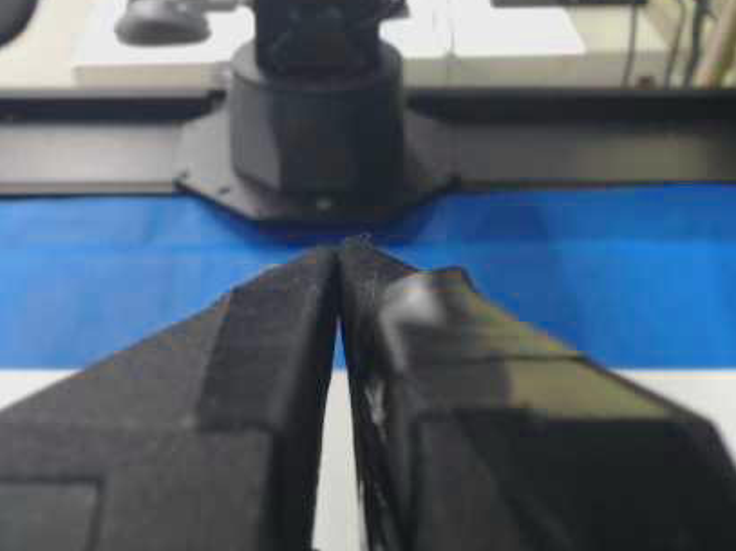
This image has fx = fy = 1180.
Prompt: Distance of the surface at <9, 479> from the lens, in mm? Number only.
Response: 81

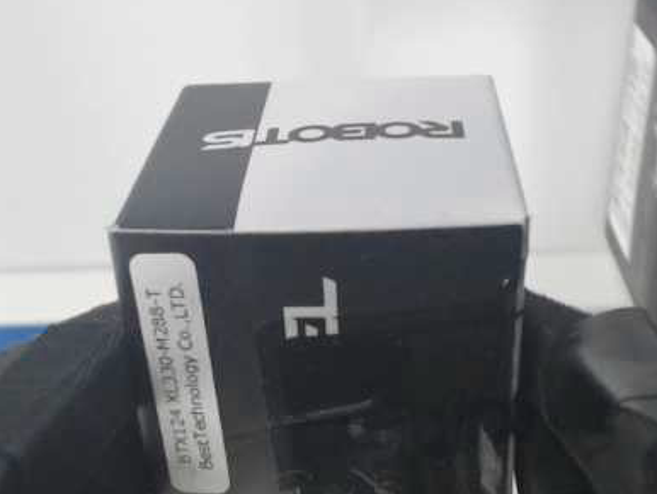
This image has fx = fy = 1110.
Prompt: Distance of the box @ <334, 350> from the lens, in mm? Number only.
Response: 130

